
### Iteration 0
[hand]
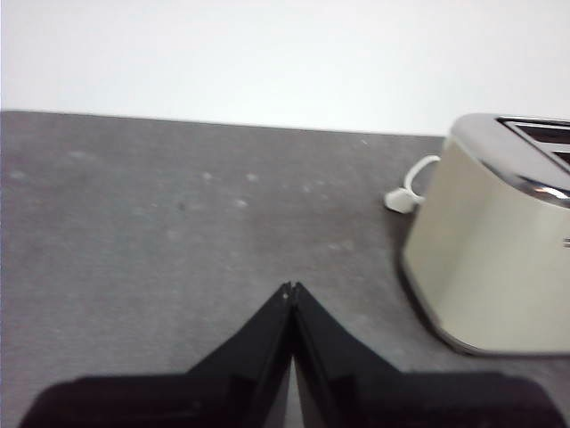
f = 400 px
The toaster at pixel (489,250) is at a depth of 31.1 centimeters.
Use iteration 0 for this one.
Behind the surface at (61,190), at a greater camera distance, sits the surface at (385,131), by 28.6 centimeters.
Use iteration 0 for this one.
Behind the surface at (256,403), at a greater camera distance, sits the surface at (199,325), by 29.2 centimeters.

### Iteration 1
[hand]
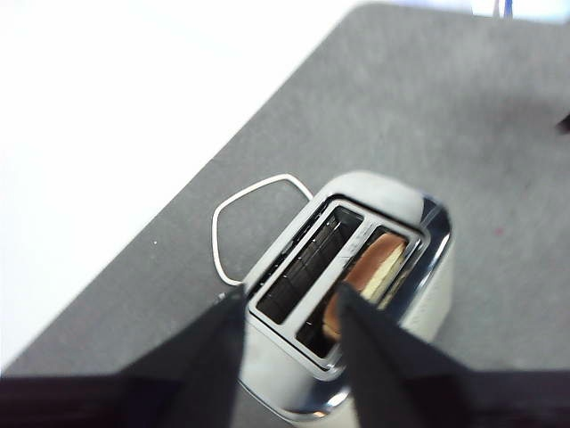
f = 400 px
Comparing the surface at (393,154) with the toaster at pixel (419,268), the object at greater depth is the surface at (393,154).

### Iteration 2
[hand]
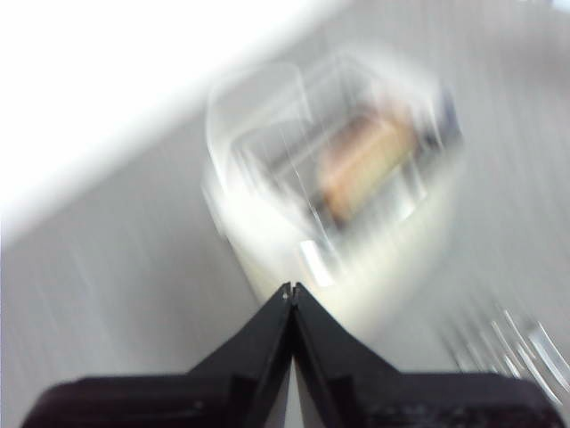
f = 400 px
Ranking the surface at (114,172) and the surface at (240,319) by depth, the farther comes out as the surface at (114,172).
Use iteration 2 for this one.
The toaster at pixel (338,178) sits 37.4 centimeters from the camera.
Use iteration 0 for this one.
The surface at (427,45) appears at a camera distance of 71.1 centimeters.
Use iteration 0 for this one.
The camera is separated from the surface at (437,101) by 77.3 centimeters.
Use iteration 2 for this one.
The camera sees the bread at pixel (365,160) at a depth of 38.0 centimeters.
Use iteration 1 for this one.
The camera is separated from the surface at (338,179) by 45.5 centimeters.
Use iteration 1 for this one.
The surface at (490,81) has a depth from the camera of 71.8 centimeters.
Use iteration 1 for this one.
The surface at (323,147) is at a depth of 74.7 centimeters.
